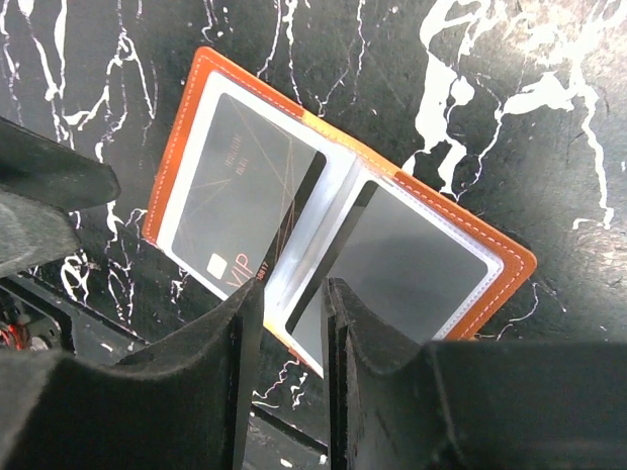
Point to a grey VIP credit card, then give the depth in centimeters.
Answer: column 242, row 196, 17.2 cm
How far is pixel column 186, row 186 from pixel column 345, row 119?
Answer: 8.2 cm
